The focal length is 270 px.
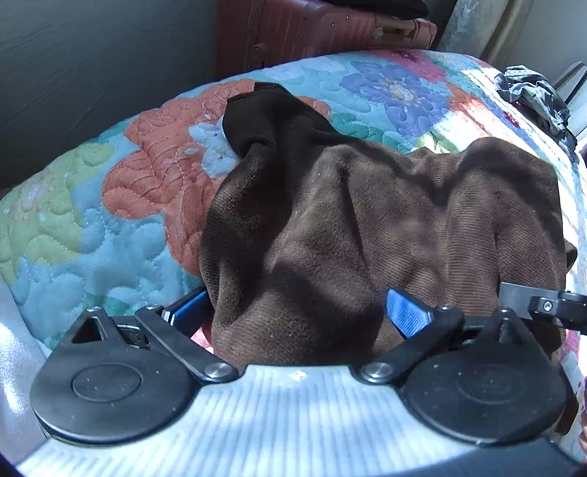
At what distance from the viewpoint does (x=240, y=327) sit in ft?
0.341

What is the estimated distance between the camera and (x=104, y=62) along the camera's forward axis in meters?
0.309

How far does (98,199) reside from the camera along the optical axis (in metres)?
0.144

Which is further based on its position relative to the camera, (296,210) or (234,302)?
(296,210)

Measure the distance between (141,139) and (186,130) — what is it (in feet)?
0.119

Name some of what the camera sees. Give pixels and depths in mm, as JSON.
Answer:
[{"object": "quilt", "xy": [109, 219], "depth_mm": 141}, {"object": "suitcase", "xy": [312, 33], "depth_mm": 277}, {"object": "brown garment", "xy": [385, 228], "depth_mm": 146}]

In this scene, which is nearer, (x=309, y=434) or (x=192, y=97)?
(x=309, y=434)

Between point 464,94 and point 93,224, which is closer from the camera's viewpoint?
point 93,224

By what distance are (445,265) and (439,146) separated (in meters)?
0.168

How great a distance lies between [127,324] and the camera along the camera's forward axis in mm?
78

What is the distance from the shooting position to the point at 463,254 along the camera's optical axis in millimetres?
129

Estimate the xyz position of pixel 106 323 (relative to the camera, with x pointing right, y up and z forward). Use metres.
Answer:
(-0.065, -0.033, 0.073)

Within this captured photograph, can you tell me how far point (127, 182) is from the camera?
0.507 feet

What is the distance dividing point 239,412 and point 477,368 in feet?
0.195

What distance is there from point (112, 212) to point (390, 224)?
0.551ft

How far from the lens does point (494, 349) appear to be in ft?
0.191

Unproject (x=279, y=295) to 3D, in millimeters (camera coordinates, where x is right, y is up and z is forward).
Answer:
(-7, -27, 109)

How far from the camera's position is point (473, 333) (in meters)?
0.079
